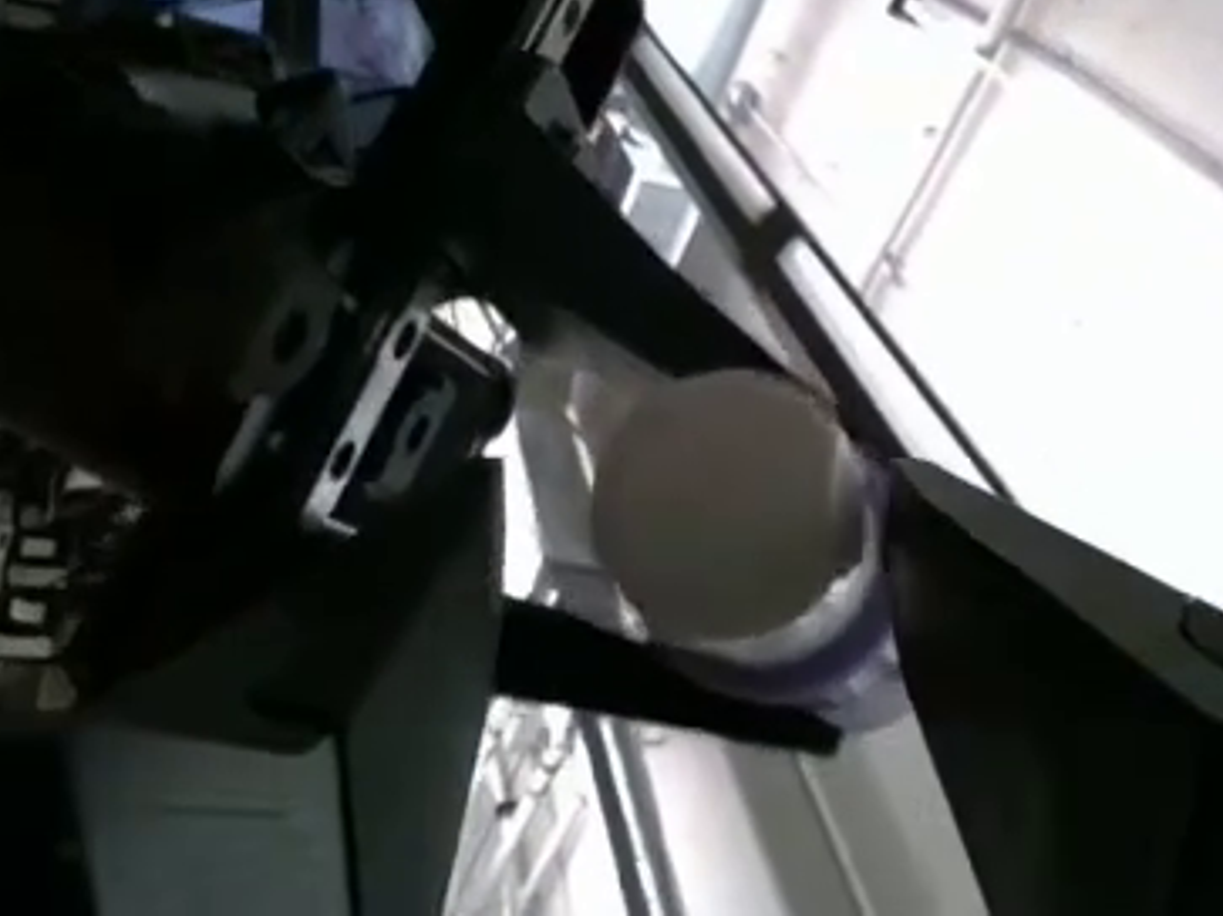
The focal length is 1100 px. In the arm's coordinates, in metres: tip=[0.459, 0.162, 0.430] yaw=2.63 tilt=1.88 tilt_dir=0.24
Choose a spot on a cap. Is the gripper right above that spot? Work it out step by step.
Cap: pixel (715, 496)
Where the gripper would land: (697, 502)
Gap right in the image ≈ 0.004 m
Gap up in the image ≈ 0.000 m
Image right, in the arm's axes = (cos(yaw), sin(yaw)) = (cos(2.63), sin(2.63)) = (-0.872, 0.490)
Image up, in the arm's axes = (-sin(yaw), cos(yaw)) = (-0.490, -0.872)
Move = gap right × image right + gap up × image up = 0.004 × (-0.872, 0.490) + 0.000 × (-0.490, -0.872) = (-0.003, 0.002) m
New position = tip + move = (0.459, 0.162) + (-0.003, 0.002) = (0.456, 0.164) m
Distance to move = √((-0.003)² + 0.002²) = 0.004 m
Lined up (within 0.02 m)? 0.004 < 0.02, so yes
